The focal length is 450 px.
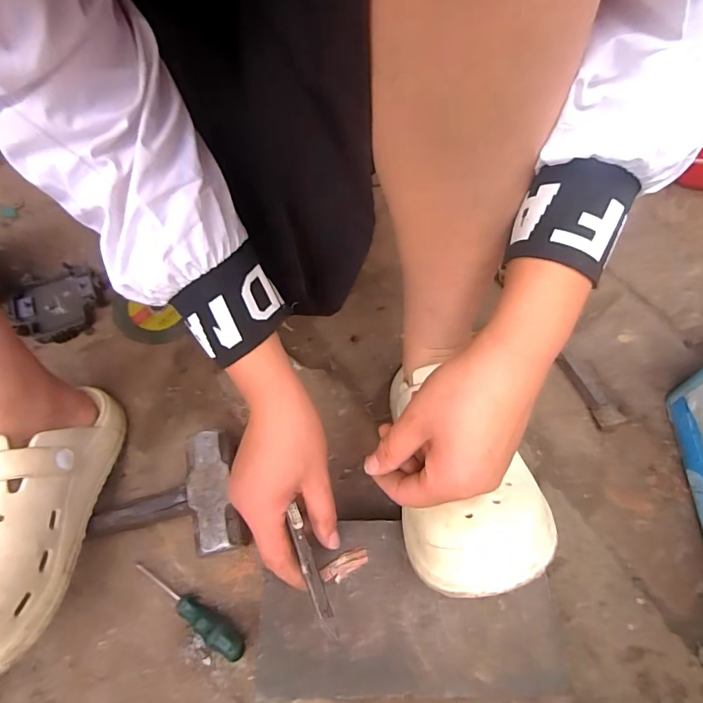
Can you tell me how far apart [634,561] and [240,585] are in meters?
0.359

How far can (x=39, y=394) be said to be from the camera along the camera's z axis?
14.88 inches

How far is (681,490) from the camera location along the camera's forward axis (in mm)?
442

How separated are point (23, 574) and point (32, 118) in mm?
292

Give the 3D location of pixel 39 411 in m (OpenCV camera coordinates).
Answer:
(-0.259, 0.050, 0.375)

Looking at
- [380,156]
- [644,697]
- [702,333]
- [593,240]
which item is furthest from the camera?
[702,333]

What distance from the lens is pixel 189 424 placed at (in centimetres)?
46.7

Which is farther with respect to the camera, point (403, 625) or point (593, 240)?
point (403, 625)

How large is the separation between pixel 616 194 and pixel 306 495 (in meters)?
0.270

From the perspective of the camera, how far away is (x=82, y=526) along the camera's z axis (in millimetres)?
372

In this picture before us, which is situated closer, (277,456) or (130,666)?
(277,456)

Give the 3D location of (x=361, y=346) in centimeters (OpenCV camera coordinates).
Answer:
(1.2, -0.6, 52.3)

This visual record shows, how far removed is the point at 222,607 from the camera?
397 mm

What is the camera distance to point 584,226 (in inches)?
9.46

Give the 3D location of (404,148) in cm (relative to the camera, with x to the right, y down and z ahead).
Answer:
(2.9, -11.1, 24.7)

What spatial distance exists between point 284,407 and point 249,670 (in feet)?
0.759

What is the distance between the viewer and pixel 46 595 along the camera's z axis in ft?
1.046

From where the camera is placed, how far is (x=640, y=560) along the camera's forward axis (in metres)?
0.417

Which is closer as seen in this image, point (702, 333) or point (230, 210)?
point (230, 210)

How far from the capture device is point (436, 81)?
0.204 meters

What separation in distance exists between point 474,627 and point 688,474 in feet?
0.875

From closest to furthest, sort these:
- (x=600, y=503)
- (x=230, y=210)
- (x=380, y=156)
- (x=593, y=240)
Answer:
(x=593, y=240) → (x=380, y=156) → (x=230, y=210) → (x=600, y=503)

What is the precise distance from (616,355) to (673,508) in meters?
0.165
